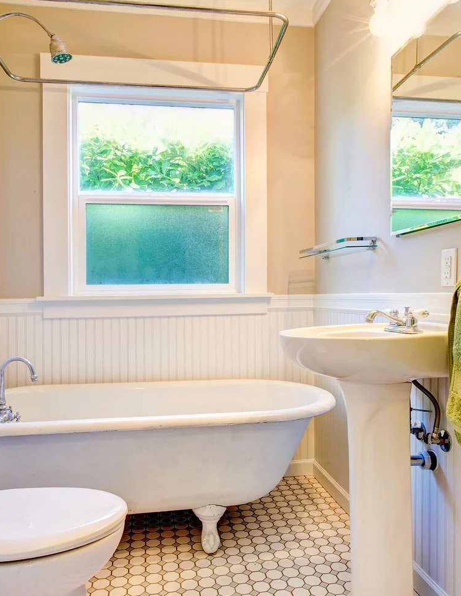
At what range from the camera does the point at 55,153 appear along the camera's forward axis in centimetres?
229

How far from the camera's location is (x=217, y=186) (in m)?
2.55

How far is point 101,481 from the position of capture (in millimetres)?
1626

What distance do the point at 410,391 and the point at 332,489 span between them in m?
1.05

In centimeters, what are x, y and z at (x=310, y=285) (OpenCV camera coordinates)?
(45, -7, 254)

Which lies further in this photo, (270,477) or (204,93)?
(204,93)

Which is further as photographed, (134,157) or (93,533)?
(134,157)

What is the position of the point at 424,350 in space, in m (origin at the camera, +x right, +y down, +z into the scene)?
(0.49, 0.13, 1.13)

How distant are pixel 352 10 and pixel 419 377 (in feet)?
5.73

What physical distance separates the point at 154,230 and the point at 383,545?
1.83 m

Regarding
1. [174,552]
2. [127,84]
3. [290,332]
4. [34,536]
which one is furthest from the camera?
[127,84]

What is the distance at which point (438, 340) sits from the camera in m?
1.13

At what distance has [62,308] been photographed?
7.50 ft

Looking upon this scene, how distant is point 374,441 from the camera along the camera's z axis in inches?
52.2

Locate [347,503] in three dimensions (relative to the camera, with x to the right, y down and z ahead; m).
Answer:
(0.54, 0.96, 2.06)

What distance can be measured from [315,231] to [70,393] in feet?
5.12

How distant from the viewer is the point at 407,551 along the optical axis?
4.29ft

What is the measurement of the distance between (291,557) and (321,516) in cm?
37

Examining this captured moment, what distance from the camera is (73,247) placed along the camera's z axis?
238 cm

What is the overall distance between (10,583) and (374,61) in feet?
6.98

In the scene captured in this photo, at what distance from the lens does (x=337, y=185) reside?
224 centimetres

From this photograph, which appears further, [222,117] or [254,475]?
[222,117]

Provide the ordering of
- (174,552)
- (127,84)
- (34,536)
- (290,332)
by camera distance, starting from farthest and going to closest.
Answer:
(127,84) > (174,552) > (290,332) > (34,536)
